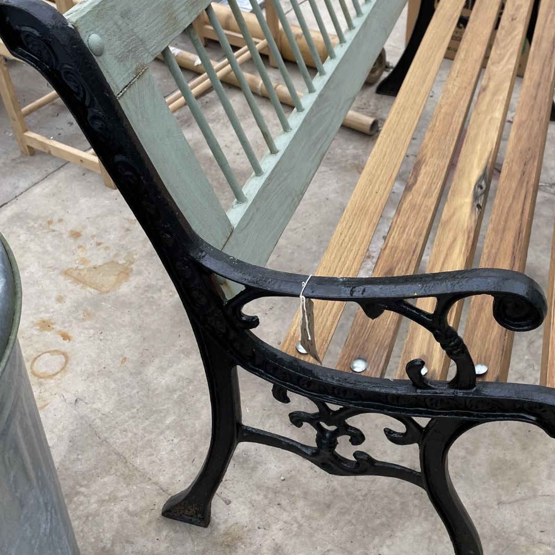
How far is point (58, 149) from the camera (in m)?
2.65
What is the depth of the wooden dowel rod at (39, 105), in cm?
277.9
